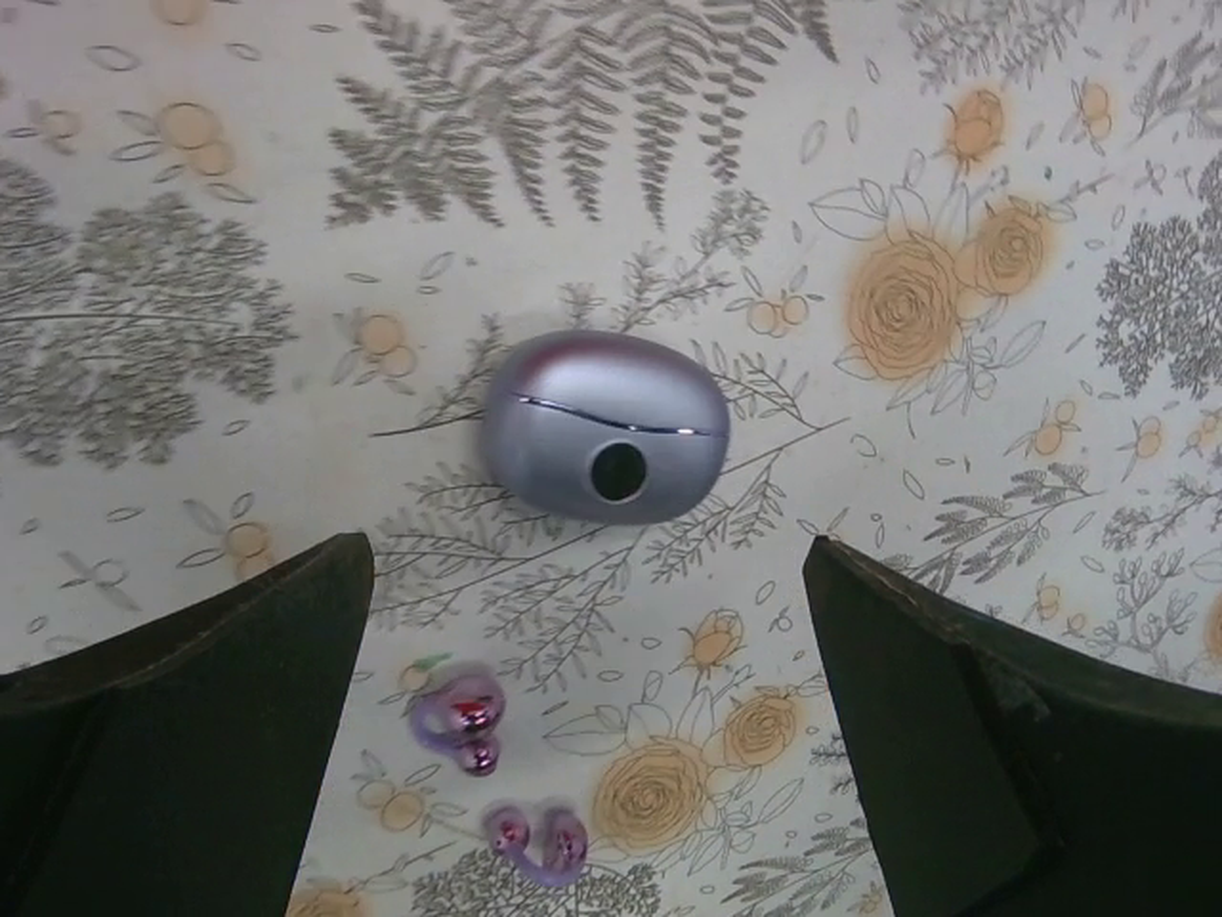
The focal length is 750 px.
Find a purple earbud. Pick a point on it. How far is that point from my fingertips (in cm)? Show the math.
Where the fingertips would meet: at (589, 556), depth ≈ 14.9 cm
Purple earbud: at (451, 721), depth ≈ 20.0 cm
Ahead = object depth − fingertip depth = 20.0 − 14.9 = 5.1 cm
Right of the fingertips ≈ -3.7 cm
Down from the fingertips ≈ 5.0 cm
Total distance = √(ahead² + right² + down²) = √(5.1² + (-3.7)² + 5.0²) = 8.0 cm
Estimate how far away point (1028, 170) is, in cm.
22.8
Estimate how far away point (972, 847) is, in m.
0.09
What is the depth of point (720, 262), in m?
0.21
